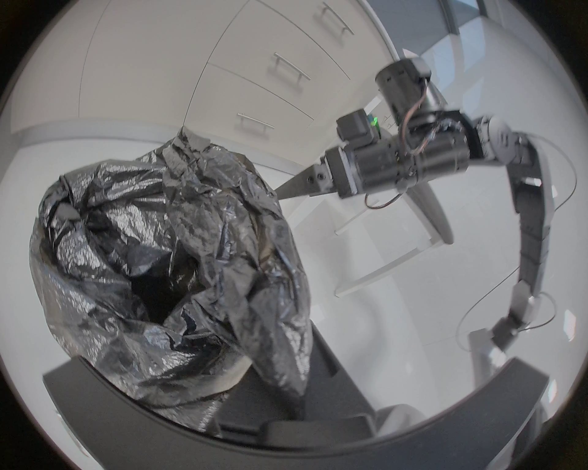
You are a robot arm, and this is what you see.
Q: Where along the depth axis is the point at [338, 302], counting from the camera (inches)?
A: 23.0 inches from the camera.
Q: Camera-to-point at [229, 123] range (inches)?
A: About 18.4 inches.
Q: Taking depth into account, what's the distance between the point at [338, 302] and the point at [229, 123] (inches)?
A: About 31.2 inches.
